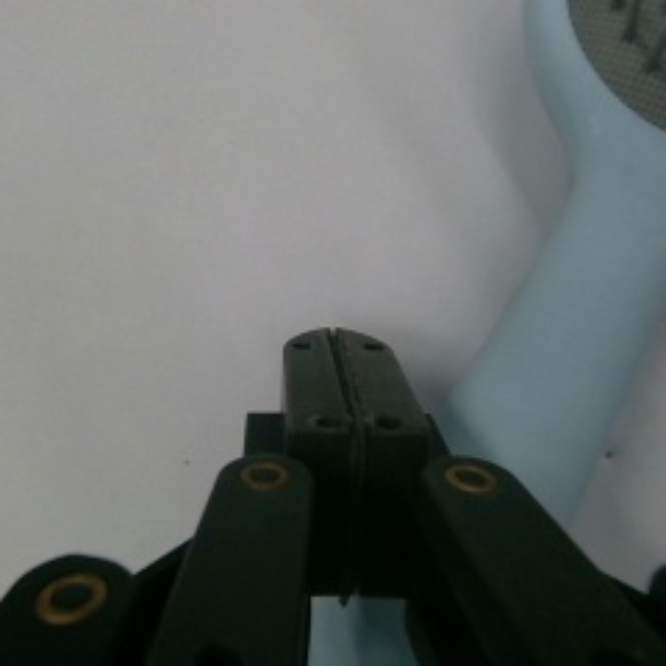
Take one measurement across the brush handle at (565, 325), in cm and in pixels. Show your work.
Real size ≈ 2.2 cm
Edge pixels: (515, 300), (636, 361)
Apparent size = √((636 − 515)² + (361 − 300)²) = 136 px
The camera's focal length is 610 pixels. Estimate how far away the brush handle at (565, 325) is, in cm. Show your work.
Distance from the camera = focal length × real size / apparent size = 610 × 2.2 / 136 = 9.9 cm
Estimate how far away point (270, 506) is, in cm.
6.4
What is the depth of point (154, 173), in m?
0.134
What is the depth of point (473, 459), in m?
0.072
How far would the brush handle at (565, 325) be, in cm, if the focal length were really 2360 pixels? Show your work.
Distance from the camera = focal length × real size / apparent size = 2360 × 2.2 / 136 = 38.2 cm
